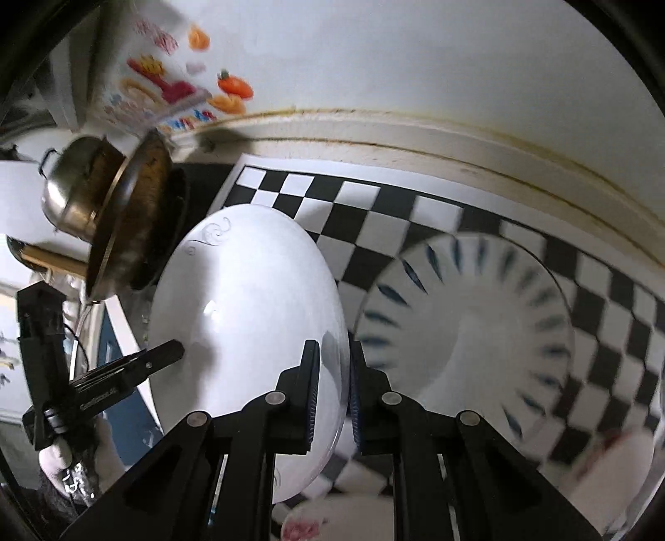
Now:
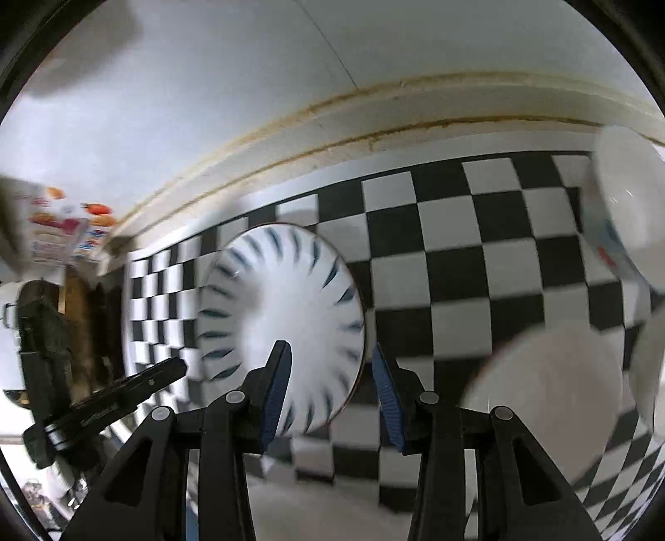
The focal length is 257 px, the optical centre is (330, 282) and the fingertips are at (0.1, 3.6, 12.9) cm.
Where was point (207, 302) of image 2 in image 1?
[392, 279]
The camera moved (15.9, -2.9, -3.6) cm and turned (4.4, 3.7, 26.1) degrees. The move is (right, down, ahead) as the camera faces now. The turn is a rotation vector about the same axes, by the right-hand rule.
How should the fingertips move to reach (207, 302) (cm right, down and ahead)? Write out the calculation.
In image 1: (392, 279)
Lens distortion: too large to triangulate
Depth ≈ 25.5 cm
Right of the camera ≈ -13.4 cm
Down from the camera ≈ 2.2 cm
From the fingertips = (right, down, depth) − fingertips = (-13.4, 2.2, 25.5) − (0.1, 3.6, 12.9) = (-13.5, -1.4, 12.6) cm
Would the fingertips close on that exact spot? no
